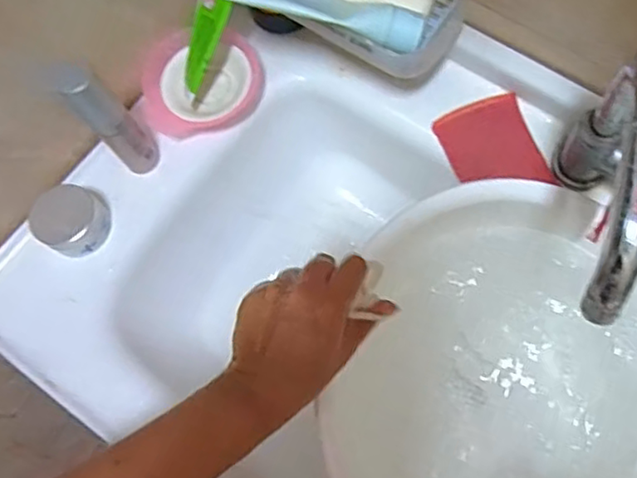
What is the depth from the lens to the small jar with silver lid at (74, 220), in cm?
57.0
